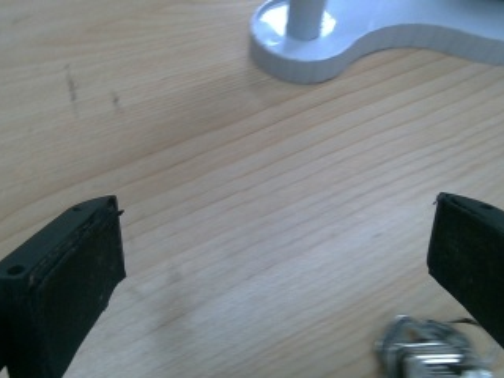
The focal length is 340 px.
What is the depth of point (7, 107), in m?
0.18
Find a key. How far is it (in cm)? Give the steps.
Pixel: (426, 353)
Opposite edges: (375, 346), (473, 346)
Apparent size = 473 - 375 = 98 px
True size ≈ 3.4 cm
Depth = focal length * true size / apparent size = 340 * 3.4 / 98 = 11.8 cm
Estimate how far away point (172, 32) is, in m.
0.20
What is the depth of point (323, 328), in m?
0.12
